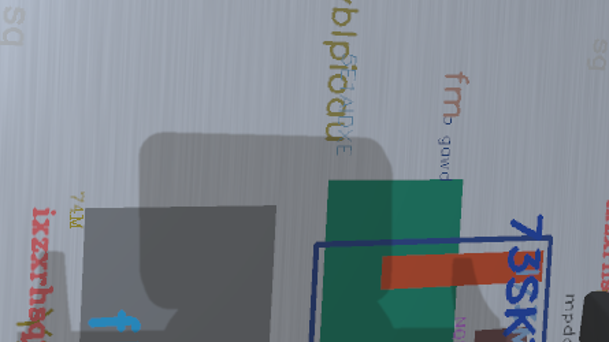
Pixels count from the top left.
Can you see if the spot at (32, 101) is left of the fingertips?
Yep
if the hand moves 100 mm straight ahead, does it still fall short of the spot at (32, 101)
Nope
